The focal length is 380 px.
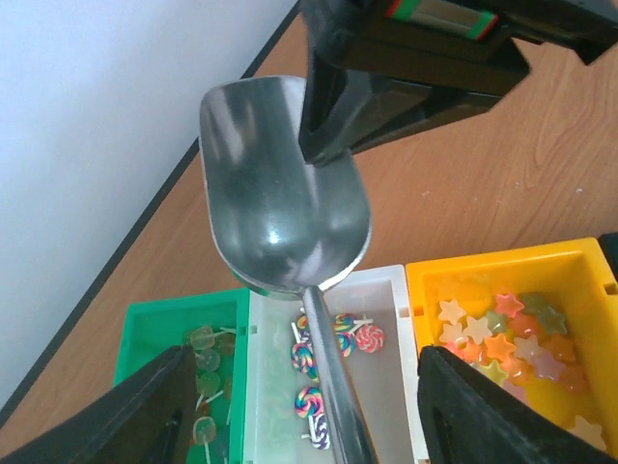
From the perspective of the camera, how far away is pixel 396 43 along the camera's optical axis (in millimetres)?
86

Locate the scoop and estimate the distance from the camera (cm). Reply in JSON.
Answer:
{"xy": [280, 193], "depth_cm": 17.8}

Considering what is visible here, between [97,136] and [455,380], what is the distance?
0.477 meters

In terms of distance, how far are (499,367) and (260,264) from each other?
0.226m

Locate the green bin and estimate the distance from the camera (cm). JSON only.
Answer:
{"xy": [154, 339], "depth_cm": 35.0}

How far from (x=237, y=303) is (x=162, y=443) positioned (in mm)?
222

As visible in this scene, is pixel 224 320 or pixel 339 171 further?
pixel 224 320

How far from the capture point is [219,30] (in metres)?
0.526

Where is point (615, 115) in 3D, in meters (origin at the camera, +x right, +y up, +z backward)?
(0.288, 0.110, -0.347)

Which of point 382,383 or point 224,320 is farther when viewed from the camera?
point 224,320

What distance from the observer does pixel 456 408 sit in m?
0.077

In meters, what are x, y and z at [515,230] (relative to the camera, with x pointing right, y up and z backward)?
(0.186, 0.003, -0.332)

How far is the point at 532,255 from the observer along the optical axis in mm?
244

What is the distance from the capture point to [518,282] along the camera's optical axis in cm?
27.8

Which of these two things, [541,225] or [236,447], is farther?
[541,225]

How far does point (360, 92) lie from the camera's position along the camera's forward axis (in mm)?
106

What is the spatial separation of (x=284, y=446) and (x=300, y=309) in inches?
4.35

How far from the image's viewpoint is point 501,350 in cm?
28.8

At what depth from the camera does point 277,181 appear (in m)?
0.180
